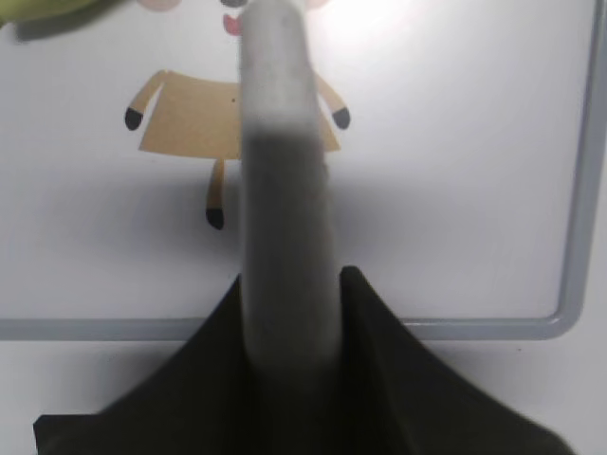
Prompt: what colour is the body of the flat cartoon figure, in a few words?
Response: light brown or tan

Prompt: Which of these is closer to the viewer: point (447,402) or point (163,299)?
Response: Point (447,402).

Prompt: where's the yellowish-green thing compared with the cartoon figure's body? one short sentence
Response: it's above and to the left of the figure's body.

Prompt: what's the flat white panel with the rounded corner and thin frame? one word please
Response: whiteboard

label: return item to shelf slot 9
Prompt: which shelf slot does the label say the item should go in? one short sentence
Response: it should go in shelf slot 9.

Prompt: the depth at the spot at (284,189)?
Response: 9.9 cm.

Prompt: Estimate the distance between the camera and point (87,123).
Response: 14.3 cm.

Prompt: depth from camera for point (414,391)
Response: 6.9 cm.

